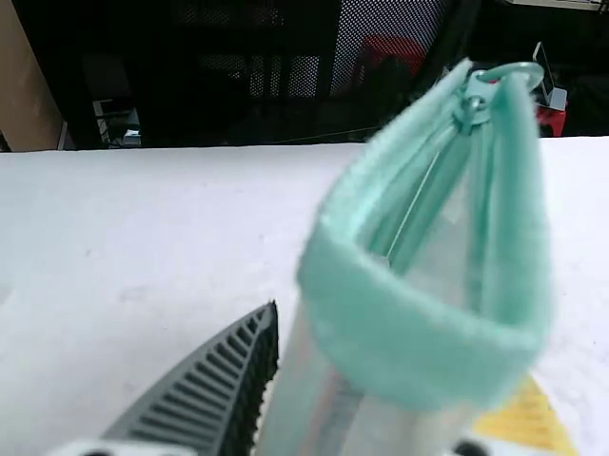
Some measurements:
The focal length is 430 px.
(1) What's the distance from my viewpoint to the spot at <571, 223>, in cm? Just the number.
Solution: 42.7
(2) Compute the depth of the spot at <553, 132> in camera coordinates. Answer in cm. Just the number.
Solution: 141.6
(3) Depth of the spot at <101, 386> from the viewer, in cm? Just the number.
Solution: 25.4
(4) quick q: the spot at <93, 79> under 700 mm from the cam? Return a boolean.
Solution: false
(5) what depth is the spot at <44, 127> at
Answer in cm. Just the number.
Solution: 105.9
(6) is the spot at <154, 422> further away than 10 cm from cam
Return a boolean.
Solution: false
